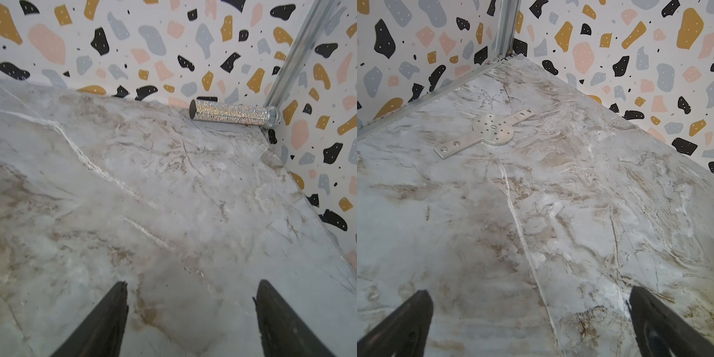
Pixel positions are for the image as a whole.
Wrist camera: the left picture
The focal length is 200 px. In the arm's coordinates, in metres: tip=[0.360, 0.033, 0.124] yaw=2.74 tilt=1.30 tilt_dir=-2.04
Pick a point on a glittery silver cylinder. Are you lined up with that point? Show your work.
Glittery silver cylinder: pixel (232, 113)
Spot straight below the gripper: (160, 342)
Error right in the image ≈ 0.113 m
Error up in the image ≈ 0.369 m
Image right, in the arm's axes = (cos(yaw), sin(yaw)) = (cos(2.74), sin(2.74)) = (-0.920, 0.391)
Image up, in the arm's axes = (-sin(yaw), cos(yaw)) = (-0.391, -0.920)
Move = error right × image right + error up × image up = 0.113 × (-0.920, 0.391) + 0.369 × (-0.391, -0.920) = (-0.248, -0.295) m
New position = tip + move = (0.360, 0.033) + (-0.248, -0.295) = (0.112, -0.262) m
Length of the move = √((-0.248)² + (-0.295)²) = 0.385 m
Lined up (within 0.02 m)? 0.385 ≥ 0.02, so no
